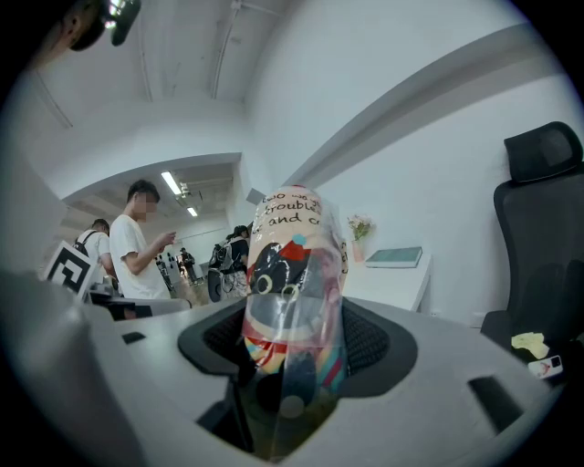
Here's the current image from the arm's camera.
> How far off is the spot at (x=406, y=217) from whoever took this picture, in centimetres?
56.7 centimetres.
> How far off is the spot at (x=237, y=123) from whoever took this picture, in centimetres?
146.6 centimetres.
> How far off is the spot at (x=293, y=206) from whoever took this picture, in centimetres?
9.4 centimetres.
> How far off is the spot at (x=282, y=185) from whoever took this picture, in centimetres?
123.1 centimetres.
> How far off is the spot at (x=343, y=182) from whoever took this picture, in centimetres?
84.2 centimetres.
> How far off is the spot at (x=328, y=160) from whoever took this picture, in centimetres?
89.7 centimetres.
